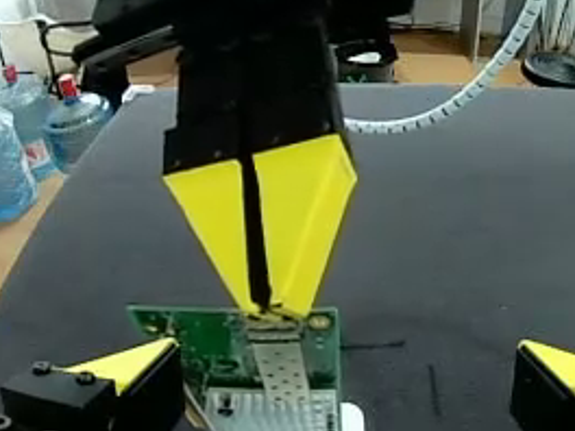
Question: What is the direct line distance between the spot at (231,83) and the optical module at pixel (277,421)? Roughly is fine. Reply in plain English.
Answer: Estimated: 14 centimetres.

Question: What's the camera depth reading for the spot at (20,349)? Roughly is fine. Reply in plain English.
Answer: 30 centimetres, roughly.

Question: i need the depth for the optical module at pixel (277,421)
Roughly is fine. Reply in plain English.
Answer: Around 18 centimetres.

